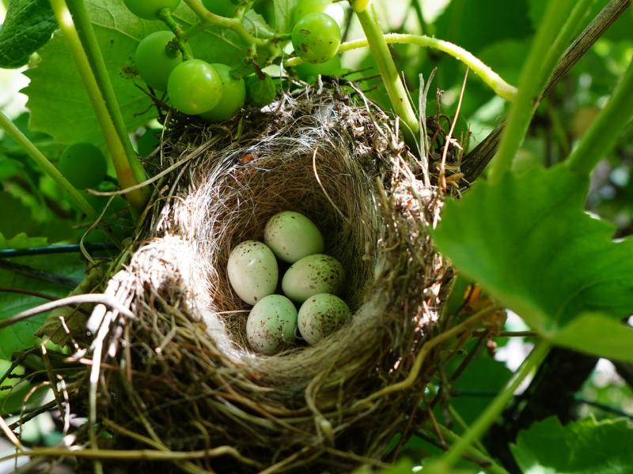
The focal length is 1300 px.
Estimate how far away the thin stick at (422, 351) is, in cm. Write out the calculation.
Endpoints: (357, 404), (499, 308)
Actual size ~ 3.9 cm
Size in pixels = sqrt((499 - 357)**2 + (404 - 308)**2) = 171 px
Distance = focal length * actual size / size in pixels = 1300 * 3.9 / 171 = 29.6 cm
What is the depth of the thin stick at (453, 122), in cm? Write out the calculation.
Endpoints: (465, 70), (457, 186)
Actual size ~ 2.9 cm
Size in pixels = sqrt((465 - 457)**2 + (186 - 70)**2) = 116 px
Distance = focal length * actual size / size in pixels = 1300 * 2.9 / 116 = 32.5 cm
